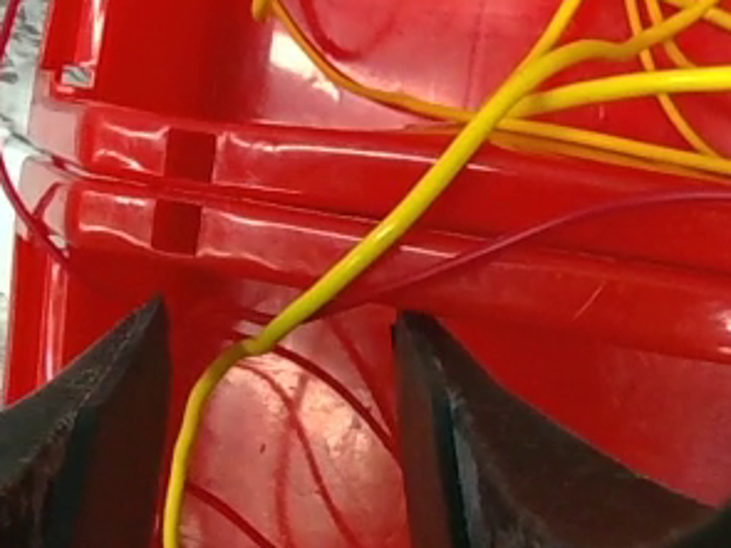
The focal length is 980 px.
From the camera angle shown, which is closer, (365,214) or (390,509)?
(365,214)

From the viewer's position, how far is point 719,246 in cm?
11.8

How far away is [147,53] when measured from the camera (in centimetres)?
18.0

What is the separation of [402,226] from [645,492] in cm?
4.9

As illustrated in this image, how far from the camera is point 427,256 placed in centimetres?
12.4

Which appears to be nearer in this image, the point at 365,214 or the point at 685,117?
the point at 365,214

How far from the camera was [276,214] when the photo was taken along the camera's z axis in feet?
0.42

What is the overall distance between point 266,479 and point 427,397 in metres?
0.11

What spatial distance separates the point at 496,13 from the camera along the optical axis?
0.633ft

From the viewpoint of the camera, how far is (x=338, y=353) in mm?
206

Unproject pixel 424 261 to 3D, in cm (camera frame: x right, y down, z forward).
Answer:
(0.7, -0.2, 12.4)

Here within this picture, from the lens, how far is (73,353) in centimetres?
17.3

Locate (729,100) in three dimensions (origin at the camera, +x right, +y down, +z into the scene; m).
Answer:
(0.067, -0.032, 0.182)

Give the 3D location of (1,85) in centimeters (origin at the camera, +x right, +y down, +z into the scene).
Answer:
(-8.7, -4.5, 22.5)

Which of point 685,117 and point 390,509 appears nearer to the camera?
point 685,117

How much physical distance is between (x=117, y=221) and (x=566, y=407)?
4.01 inches

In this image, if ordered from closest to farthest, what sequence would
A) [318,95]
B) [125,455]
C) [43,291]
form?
[125,455], [43,291], [318,95]

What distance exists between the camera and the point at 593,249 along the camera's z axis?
122 mm

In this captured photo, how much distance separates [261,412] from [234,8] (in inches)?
3.40

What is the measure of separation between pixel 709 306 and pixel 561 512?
5.0 cm

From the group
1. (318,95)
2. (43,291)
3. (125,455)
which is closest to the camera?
(125,455)

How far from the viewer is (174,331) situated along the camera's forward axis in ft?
0.63

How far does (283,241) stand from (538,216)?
0.03 meters
